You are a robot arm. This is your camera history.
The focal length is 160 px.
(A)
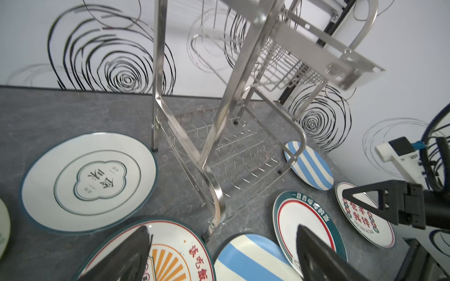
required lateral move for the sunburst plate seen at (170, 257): left
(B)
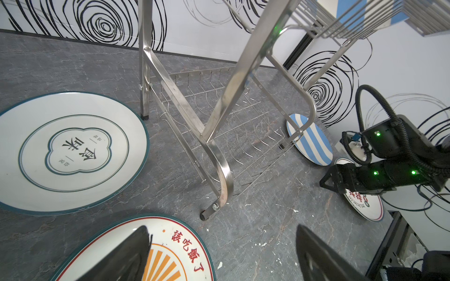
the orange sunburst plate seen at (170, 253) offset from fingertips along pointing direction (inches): 3.3
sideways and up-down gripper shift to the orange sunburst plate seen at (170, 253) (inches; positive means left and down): [3.1, 6.3]
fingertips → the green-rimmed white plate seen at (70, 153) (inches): 11.3
